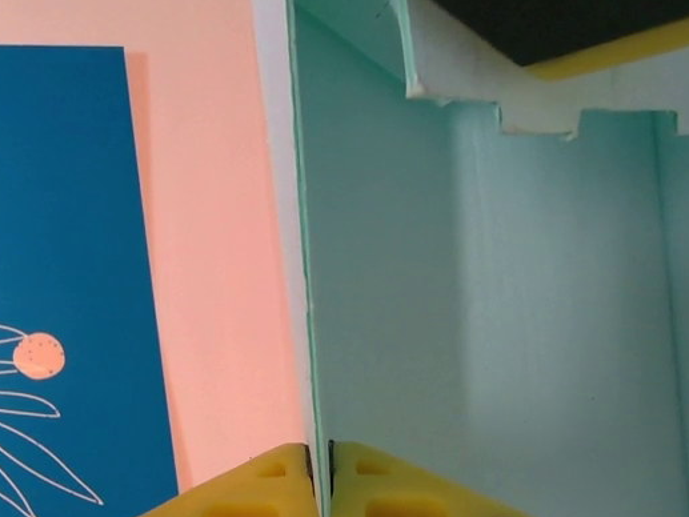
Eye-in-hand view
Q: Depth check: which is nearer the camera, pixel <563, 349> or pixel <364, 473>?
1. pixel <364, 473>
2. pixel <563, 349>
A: 1
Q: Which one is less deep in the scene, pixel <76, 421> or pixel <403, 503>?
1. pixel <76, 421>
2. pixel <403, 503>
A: 2
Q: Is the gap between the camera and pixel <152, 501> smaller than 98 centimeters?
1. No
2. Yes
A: 2
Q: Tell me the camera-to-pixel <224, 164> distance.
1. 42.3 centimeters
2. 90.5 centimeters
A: 1
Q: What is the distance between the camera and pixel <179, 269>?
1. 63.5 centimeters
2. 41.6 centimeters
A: 2
